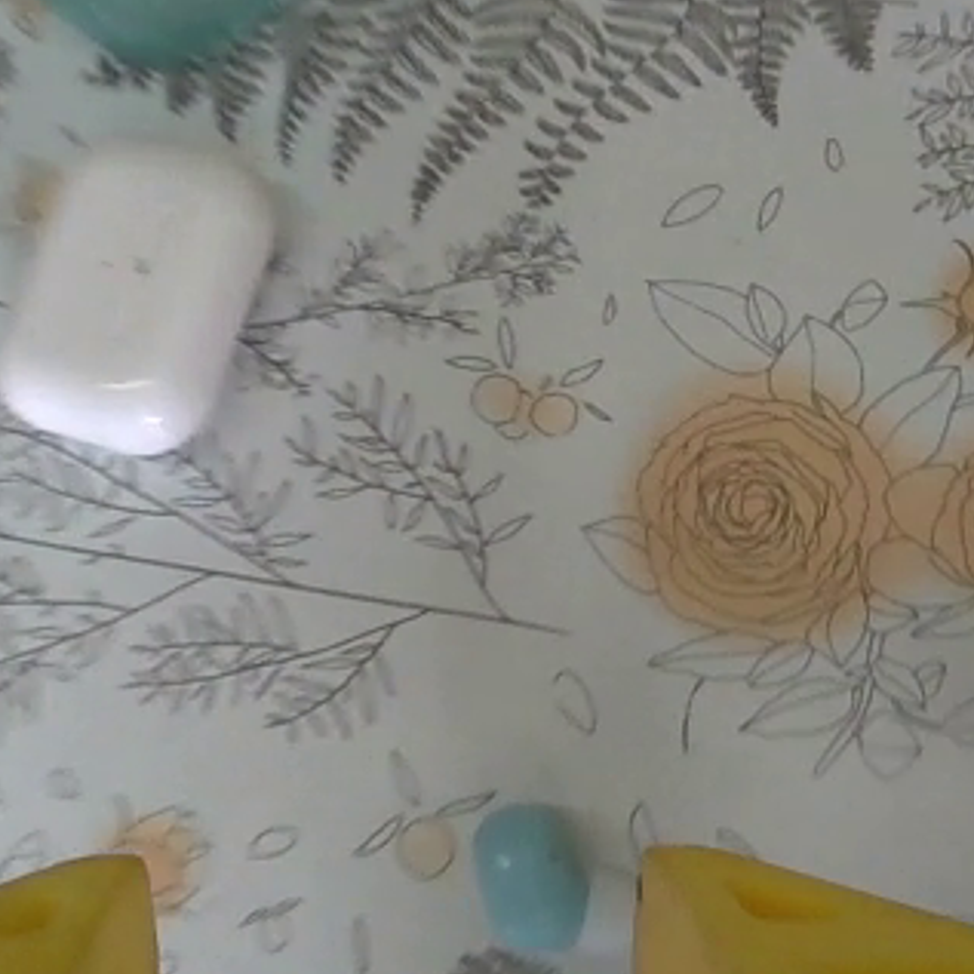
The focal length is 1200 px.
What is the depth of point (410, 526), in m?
0.211
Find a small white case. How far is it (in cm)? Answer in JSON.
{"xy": [149, 256], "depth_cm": 21.4}
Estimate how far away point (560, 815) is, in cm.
19.1
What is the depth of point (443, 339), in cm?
22.0
